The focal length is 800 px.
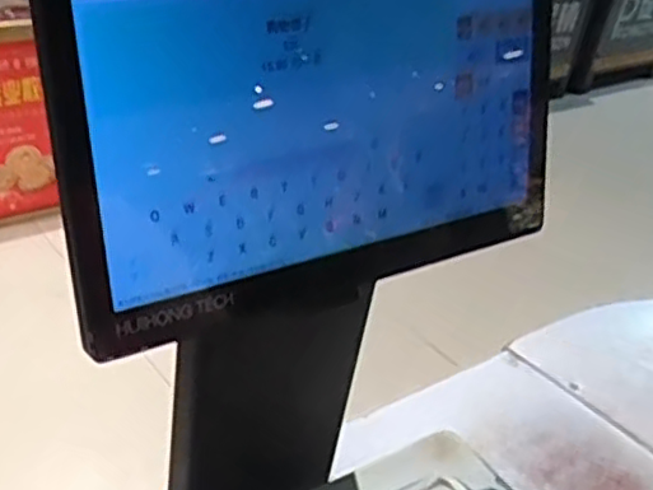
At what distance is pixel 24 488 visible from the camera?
5.874ft

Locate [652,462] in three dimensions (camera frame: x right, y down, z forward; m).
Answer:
(0.382, 0.258, 0.978)

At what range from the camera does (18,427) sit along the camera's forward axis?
1.935 m

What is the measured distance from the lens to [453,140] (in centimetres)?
57.7

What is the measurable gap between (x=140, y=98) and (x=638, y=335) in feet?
3.043

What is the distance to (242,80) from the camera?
18.21 inches

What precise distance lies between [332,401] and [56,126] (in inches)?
14.03

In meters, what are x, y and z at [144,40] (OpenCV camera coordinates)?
(-0.097, -0.109, 0.420)

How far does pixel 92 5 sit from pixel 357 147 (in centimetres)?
20.1

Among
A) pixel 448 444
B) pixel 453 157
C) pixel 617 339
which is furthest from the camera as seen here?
pixel 617 339

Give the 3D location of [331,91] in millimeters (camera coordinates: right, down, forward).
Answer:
(3, -97, 507)

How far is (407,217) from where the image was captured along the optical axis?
1.833 ft

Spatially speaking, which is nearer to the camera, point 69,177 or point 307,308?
point 69,177

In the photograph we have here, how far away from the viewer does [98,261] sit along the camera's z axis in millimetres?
432

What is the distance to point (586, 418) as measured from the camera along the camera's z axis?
104.8 cm

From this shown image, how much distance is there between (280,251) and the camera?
1.634 ft

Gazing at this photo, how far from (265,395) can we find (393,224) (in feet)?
0.618

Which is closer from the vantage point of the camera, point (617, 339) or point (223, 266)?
point (223, 266)

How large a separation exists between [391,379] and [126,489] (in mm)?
853

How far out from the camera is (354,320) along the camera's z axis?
60.3 centimetres

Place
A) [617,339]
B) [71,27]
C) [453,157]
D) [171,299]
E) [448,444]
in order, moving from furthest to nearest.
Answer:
[617,339]
[448,444]
[453,157]
[171,299]
[71,27]

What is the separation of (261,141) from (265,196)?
0.111ft

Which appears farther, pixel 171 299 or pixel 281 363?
pixel 281 363
